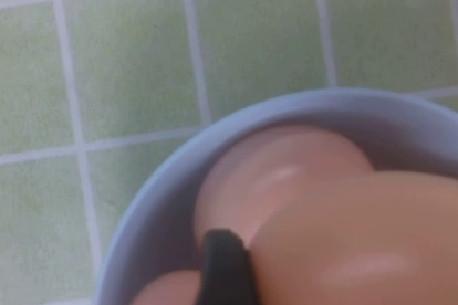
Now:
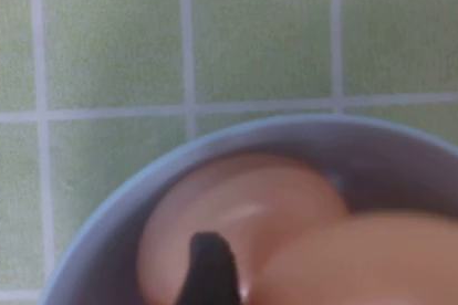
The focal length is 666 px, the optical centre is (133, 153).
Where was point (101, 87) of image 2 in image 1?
[128, 118]
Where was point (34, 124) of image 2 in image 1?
[75, 155]
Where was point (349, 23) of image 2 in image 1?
[337, 39]
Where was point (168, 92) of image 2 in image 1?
[186, 115]
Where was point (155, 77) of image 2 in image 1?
[173, 104]
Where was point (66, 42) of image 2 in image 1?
[94, 83]
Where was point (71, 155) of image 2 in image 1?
[108, 178]
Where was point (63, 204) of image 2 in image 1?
[106, 222]
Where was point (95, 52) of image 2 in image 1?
[120, 88]
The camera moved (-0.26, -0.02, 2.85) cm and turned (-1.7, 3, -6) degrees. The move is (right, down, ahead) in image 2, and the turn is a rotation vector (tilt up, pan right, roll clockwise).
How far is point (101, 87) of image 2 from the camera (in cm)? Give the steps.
In image 1: (128, 118)
Lens distortion: small
Without the rotation = (128, 118) rotated by (1.7, -3, 6) degrees = (98, 96)
Shift in y = 96 - 87 = 9 px, too small to triangulate
Estimated depth: about 18.6 cm
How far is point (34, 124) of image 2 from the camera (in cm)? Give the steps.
In image 1: (75, 155)
Lens distortion: small
Without the rotation = (75, 155) rotated by (1.7, -3, 6) degrees = (41, 127)
Shift in x = 41 - 34 = 7 px, too small to triangulate
Estimated depth: about 18.6 cm
